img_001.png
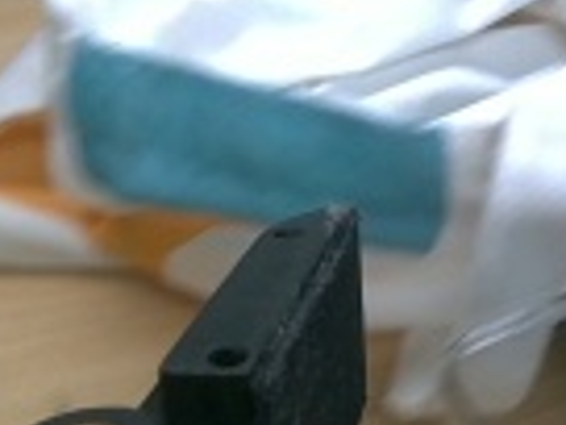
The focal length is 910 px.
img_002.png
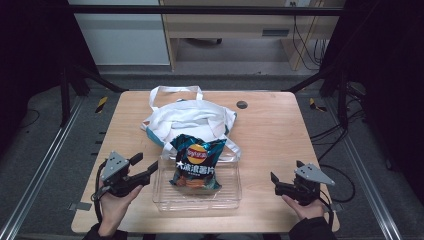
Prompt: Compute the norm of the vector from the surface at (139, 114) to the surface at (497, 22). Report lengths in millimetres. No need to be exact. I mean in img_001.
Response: approximately 220 mm

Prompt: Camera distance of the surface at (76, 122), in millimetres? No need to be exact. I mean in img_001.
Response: approximately 227 mm

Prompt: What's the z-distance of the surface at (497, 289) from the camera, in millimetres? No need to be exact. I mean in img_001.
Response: approximately 187 mm

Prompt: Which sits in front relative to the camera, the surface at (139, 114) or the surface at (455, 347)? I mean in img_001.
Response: the surface at (455, 347)

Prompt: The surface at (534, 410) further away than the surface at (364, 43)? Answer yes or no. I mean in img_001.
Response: no

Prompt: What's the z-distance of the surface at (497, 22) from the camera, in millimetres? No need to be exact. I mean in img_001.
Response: approximately 388 mm

